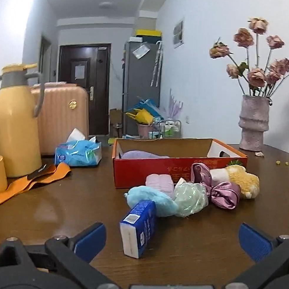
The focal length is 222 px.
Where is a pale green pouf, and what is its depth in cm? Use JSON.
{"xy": [191, 199], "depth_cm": 37.4}
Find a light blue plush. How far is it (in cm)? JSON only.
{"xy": [152, 196], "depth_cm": 33.0}
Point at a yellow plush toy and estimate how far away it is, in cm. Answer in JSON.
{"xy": [244, 180], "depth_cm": 45.4}
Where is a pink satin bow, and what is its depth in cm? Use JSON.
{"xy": [217, 188], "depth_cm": 42.3}
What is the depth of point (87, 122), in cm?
69.8
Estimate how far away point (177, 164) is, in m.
0.50
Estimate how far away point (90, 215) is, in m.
0.37
